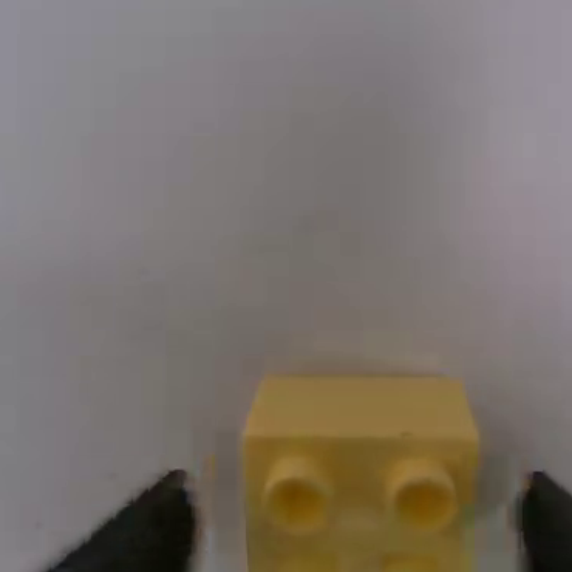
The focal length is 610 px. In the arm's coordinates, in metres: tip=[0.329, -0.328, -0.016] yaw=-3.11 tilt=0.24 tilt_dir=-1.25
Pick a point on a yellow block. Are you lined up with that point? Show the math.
Yellow block: at (360, 466)
Where the gripper would land: (354, 506)
Gap right in the image ~ 0.001 m
Gap up in the image ~ 0.015 m
Image right, in the arm's axes = (cos(yaw), sin(yaw)) = (cos(-3.11), sin(-3.11)) = (-1.000, -0.032)
Image up, in the arm's axes = (-sin(yaw), cos(yaw)) = (0.032, -1.000)
Move = gap right * image right + gap up * image up = 0.001 * (-1.000, -0.032) + 0.015 * (0.032, -1.000) = (-0.001, -0.015) m
Goal = tip + move = (0.329, -0.328) + (-0.001, -0.015) = (0.328, -0.343) m
Distance to move = sqrt((-0.001)**2 + (-0.015)**2) = 0.015 m
Lined up (within 0.02 m)? 0.015 < 0.02, so yes
